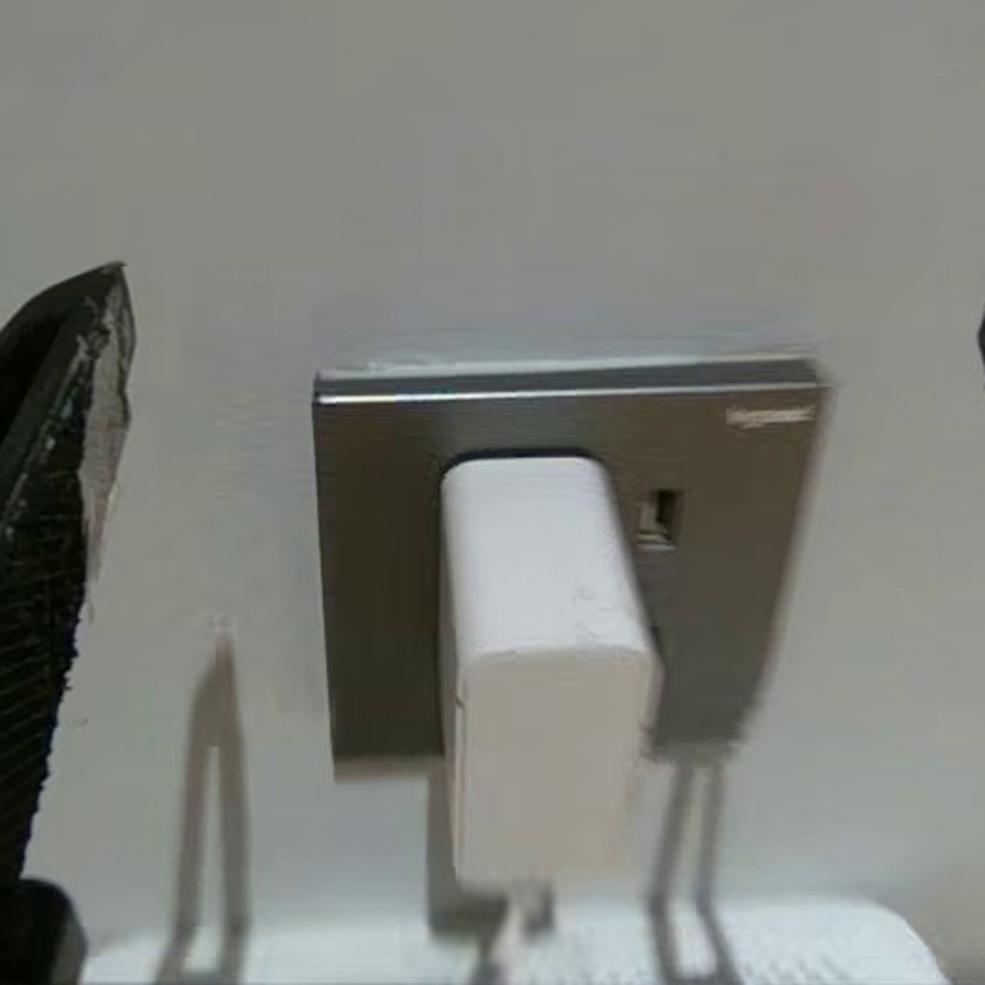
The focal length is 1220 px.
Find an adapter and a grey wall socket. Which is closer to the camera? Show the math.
Adapter: pixel (546, 661), depth: about 18.0 cm
Grey wall socket: pixel (381, 567), depth: about 21.9 cm
Depths: 18.0 < 21.9
Answer: adapter
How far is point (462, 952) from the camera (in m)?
0.283
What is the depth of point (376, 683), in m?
0.235
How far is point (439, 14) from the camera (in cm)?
17.6
